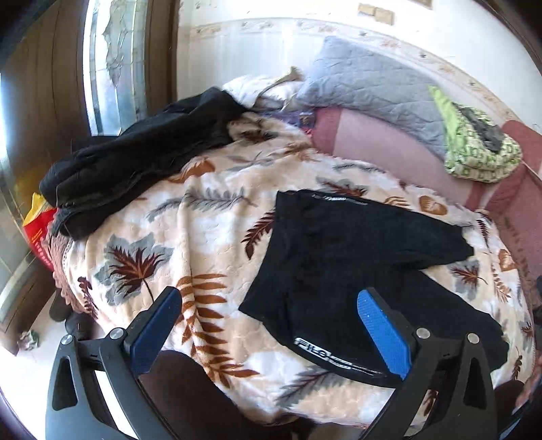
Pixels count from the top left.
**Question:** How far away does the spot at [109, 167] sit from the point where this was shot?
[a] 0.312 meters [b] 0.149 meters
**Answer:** a

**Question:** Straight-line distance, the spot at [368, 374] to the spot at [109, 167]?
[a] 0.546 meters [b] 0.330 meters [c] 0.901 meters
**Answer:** a

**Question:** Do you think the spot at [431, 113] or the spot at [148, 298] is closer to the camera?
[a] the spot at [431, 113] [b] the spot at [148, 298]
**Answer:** b

